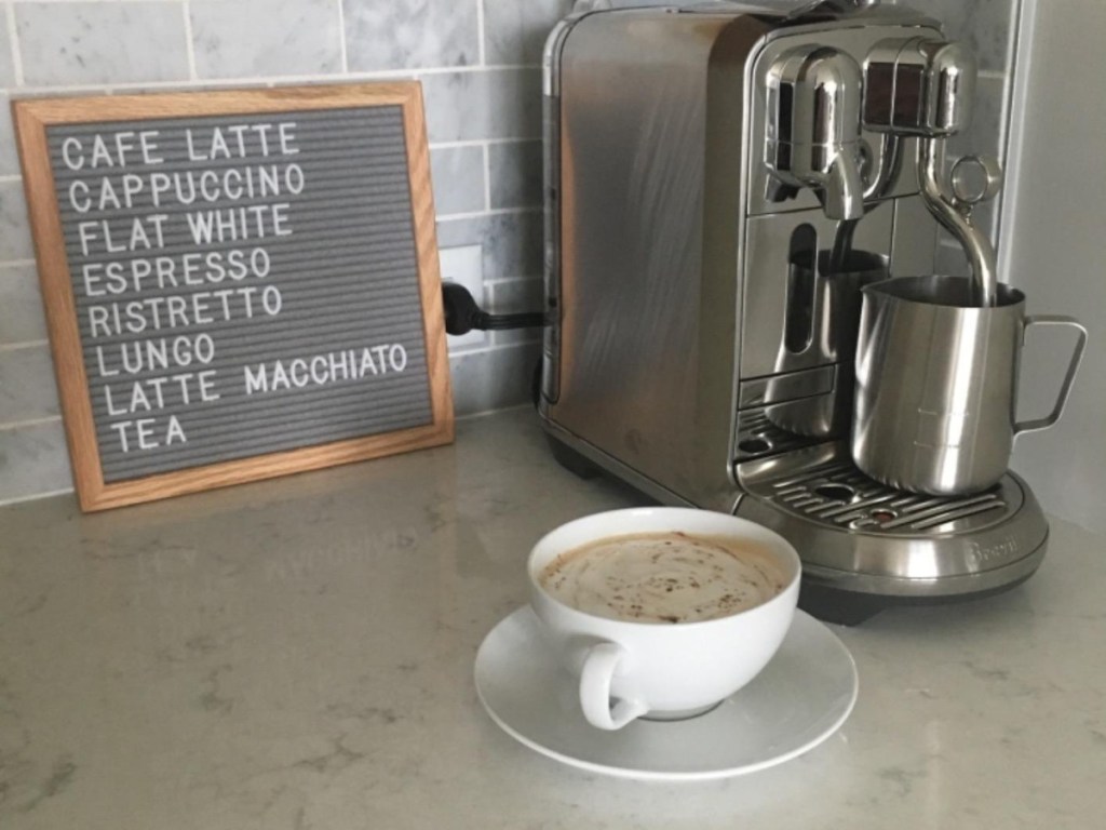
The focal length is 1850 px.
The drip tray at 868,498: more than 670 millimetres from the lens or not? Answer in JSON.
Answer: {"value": true}
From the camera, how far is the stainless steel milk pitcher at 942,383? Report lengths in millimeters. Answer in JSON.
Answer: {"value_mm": 875}
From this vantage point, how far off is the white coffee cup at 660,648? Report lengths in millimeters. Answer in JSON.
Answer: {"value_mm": 746}
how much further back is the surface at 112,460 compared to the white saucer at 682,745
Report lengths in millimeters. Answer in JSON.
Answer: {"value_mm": 263}
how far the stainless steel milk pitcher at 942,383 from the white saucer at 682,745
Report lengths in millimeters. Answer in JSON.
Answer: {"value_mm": 223}
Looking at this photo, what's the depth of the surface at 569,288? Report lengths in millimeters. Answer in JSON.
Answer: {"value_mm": 1053}
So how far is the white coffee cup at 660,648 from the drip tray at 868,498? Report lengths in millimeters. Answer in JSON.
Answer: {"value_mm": 201}
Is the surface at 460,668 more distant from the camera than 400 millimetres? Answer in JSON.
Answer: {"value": true}
